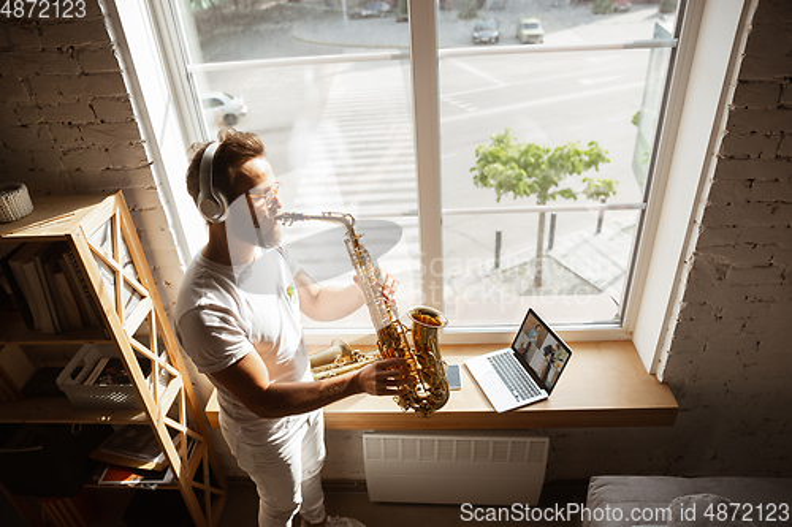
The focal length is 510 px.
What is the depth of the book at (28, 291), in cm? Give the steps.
Endpoints: (24, 243), (32, 329)
Physical size ≈ 29.6 cm
Size in the image = √((32 − 24)² + (329 − 243)²) = 86 px
Depth = focal length × physical size / size in the image = 510 × 29.6 / 86 = 175.5 cm
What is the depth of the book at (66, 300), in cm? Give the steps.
Endpoints: (58, 271), (77, 328)
Physical size ≈ 21.1 cm
Size in the image = √((77 − 58)² + (328 − 271)²) = 60 px
Depth = focal length × physical size / size in the image = 510 × 21.1 / 60 = 179.3 cm
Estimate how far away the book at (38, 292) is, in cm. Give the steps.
Endpoints: (32, 256), (54, 333)
Physical size ≈ 27.5 cm
Size in the image = √((54 − 32)² + (333 − 256)²) = 80 px
Depth = focal length × physical size / size in the image = 510 × 27.5 / 80 = 175.3 cm
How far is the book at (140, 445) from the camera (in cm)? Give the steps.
Endpoints: (92, 452), (168, 464)
Physical size ≈ 33.5 cm
Size in the image = √((168 − 92)² + (464 − 452)²) = 77 px
Depth = focal length × physical size / size in the image = 510 × 33.5 / 77 = 221.9 cm
